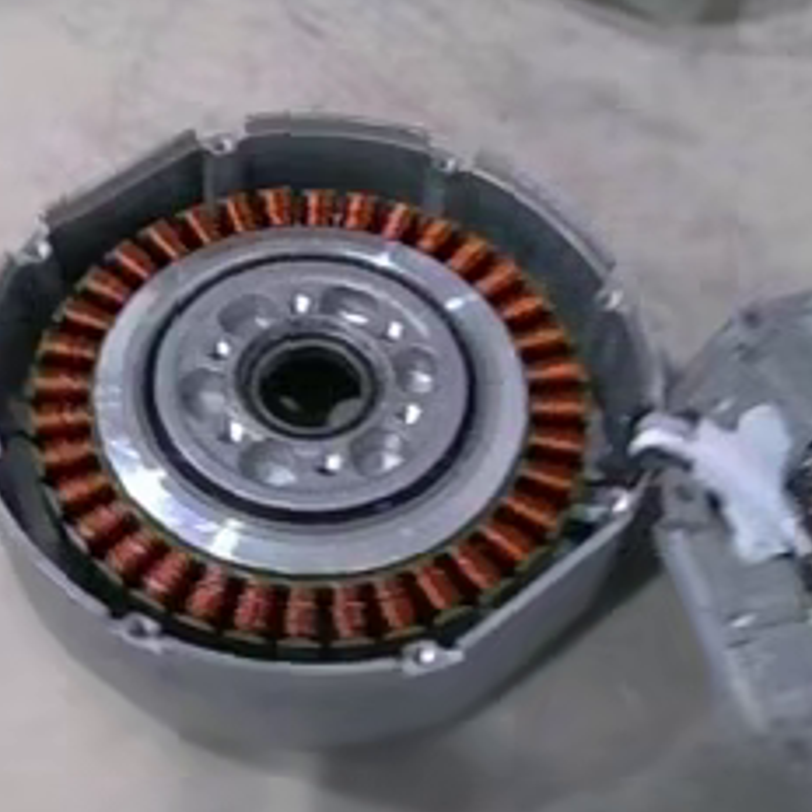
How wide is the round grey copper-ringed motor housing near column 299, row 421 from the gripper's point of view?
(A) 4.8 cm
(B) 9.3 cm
(B)
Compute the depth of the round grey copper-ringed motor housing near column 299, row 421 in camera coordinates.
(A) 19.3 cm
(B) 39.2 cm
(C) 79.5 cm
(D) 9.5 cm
(A)
